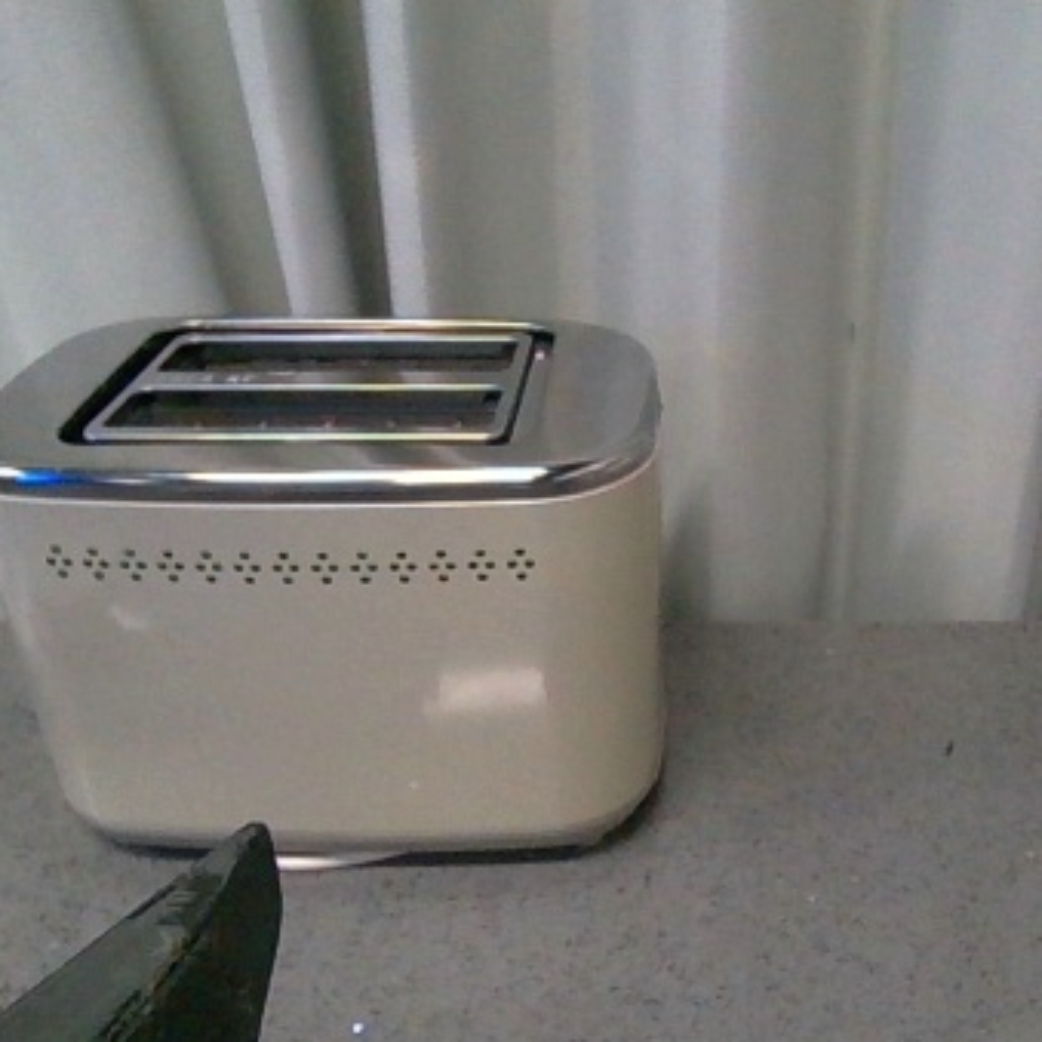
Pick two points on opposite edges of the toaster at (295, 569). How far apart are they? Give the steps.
Physical span ≈ 22.0 cm
Endpoints: (295, 321), (295, 856)
Apparent span = 856 − 321 = 535 px
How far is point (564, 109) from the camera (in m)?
0.585
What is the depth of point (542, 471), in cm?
40.7
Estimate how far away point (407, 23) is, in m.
0.527
